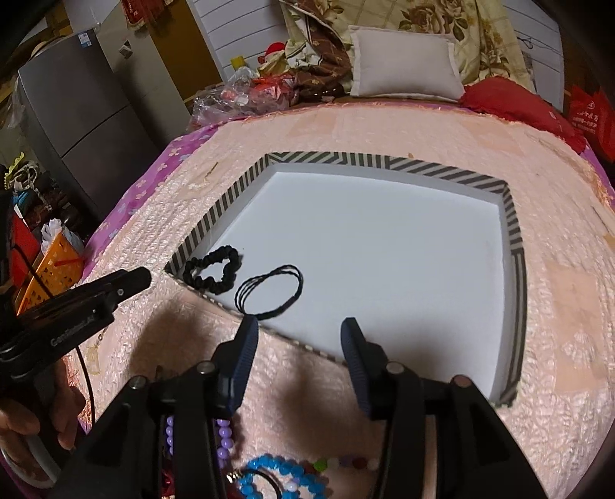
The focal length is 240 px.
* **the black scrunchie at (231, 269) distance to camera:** 24.1cm
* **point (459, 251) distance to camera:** 18.2cm
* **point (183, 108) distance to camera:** 113.2cm
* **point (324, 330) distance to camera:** 18.1cm
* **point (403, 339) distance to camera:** 15.8cm
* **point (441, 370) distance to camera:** 13.4cm
